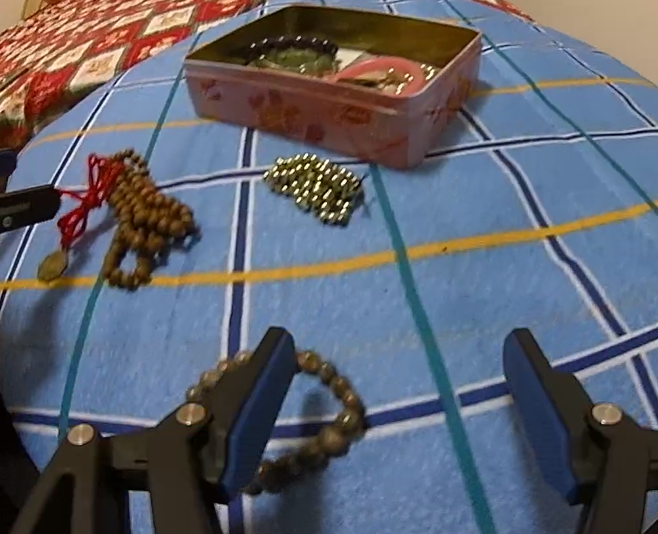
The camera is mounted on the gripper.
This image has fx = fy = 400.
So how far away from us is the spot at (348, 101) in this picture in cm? Its depth is about 21.1cm.
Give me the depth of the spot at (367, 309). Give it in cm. Roughly 16.6cm.
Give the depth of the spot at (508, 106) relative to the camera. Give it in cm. Depth: 26.2cm.
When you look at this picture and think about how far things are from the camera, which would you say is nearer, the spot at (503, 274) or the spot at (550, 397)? The spot at (550, 397) sits closer.
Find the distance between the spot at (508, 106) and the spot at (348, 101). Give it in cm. That's roughly 13.6cm.
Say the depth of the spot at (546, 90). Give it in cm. I'd say 27.1cm.
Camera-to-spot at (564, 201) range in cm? I'd say 19.2cm.
